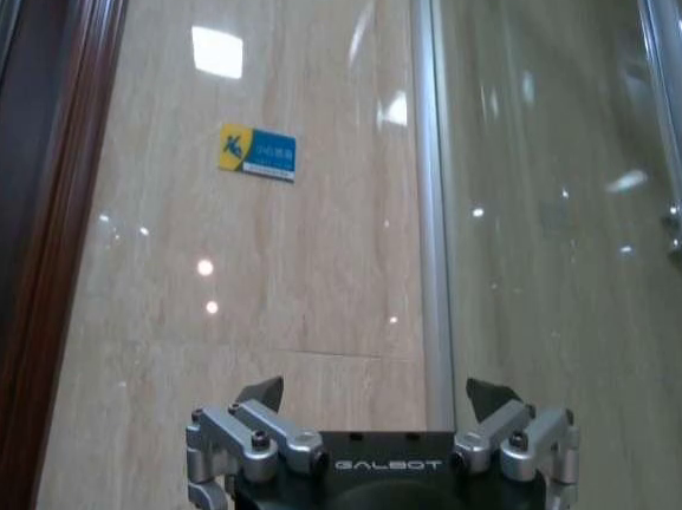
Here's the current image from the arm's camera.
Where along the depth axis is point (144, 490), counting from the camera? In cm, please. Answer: 53.7 cm
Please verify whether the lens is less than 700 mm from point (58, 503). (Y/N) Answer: Y
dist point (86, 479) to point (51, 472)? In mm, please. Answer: 44 mm
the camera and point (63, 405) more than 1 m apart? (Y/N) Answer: N
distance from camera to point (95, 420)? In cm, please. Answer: 54.6 cm
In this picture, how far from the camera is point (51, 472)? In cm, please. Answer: 52.1 cm
